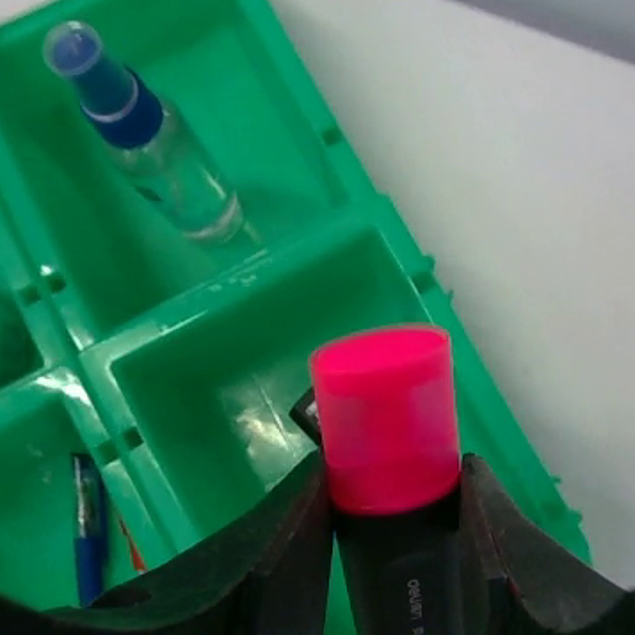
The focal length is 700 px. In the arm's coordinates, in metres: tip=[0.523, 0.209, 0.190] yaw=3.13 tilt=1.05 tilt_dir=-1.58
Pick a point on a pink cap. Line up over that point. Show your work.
Pink cap: at (383, 413)
Where the gripper would land: (395, 470)
Gap right in the picture ≈ -0.001 m
Gap up in the picture ≈ 0.008 m
Picture right, in the arm's axes = (cos(yaw), sin(yaw)) = (cos(3.13), sin(3.13)) = (-1.000, 0.012)
Picture up, in the arm's axes = (-sin(yaw), cos(yaw)) = (-0.012, -1.000)
Move = gap right × picture right + gap up × picture up = -0.001 × (-1.000, 0.012) + 0.008 × (-0.012, -1.000) = (0.001, -0.008) m
Target = tip + move = (0.523, 0.209) + (0.001, -0.008) = (0.524, 0.201) m
Distance to move = √(0.001² + (-0.008)²) = 0.008 m
Lined up before moving (within 0.02 m)? 0.008 < 0.02, so yes
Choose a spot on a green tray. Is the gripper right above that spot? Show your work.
Green tray: at (500, 436)
Where the gripper would land: (395, 470)
Gap right in the picture ≈ 0.031 m
Gap up in the picture ≈ 0.015 m
Picture right, in the arm's axes = (cos(yaw), sin(yaw)) = (cos(3.13), sin(3.13)) = (-1.000, 0.012)
Picture up, in the arm's axes = (-sin(yaw), cos(yaw)) = (-0.012, -1.000)
Move = gap right × picture right + gap up × picture up = 0.031 × (-1.000, 0.012) + 0.015 × (-0.012, -1.000) = (-0.031, -0.015) m
Target = tip + move = (0.523, 0.209) + (-0.031, -0.015) = (0.492, 0.194) m
Distance to move = √((-0.031)² + (-0.015)²) = 0.034 m
Lined up (within 0.02 m)? 0.034 ≥ 0.02, so no
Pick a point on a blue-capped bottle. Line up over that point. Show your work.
Blue-capped bottle: at (137, 125)
Where the gripper would land: (395, 470)
Gap right in the picture ≈ -0.090 m
Gap up in the picture ≈ 0.115 m
Picture right, in the arm's axes = (cos(yaw), sin(yaw)) = (cos(3.13), sin(3.13)) = (-1.000, 0.012)
Picture up, in the arm's axes = (-sin(yaw), cos(yaw)) = (-0.012, -1.000)
Move = gap right × picture right + gap up × picture up = -0.090 × (-1.000, 0.012) + 0.115 × (-0.012, -1.000) = (0.089, -0.116) m
Target = tip + move = (0.523, 0.209) + (0.089, -0.116) = (0.612, 0.093) m
Distance to move = √(0.089² + (-0.116)²) = 0.146 m
Lined up before moving (within 0.02 m)? 0.146 ≥ 0.02, so no
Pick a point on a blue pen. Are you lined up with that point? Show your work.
Blue pen: at (88, 525)
Where the gripper would land: (395, 470)
Gap right in the picture ≈ -0.139 m
Gap up in the picture ≈ -0.018 m
Picture right, in the arm's axes = (cos(yaw), sin(yaw)) = (cos(3.13), sin(3.13)) = (-1.000, 0.012)
Picture up, in the arm's axes = (-sin(yaw), cos(yaw)) = (-0.012, -1.000)
Move = gap right × picture right + gap up × picture up = -0.139 × (-1.000, 0.012) + (-0.018) × (-0.012, -1.000) = (0.139, 0.016) m
Target = tip + move = (0.523, 0.209) + (0.139, 0.016) = (0.662, 0.225) m
Distance to move = √(0.139² + 0.016²) = 0.140 m
Lined up (within 0.02 m)? 0.140 ≥ 0.02, so no
